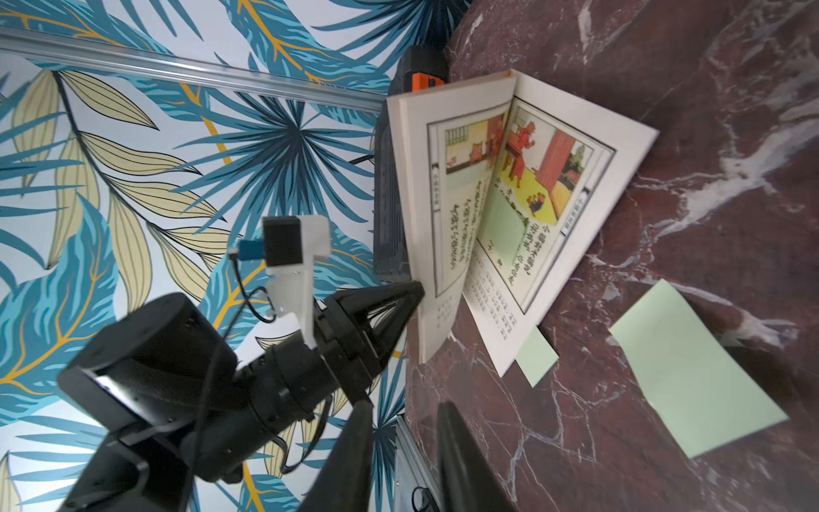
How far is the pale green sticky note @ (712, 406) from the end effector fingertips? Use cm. That's about 17.8 centimetres.
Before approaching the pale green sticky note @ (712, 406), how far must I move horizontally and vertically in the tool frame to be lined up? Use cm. It's 16.5 centimetres right and 5.0 centimetres down in the gripper's frame.
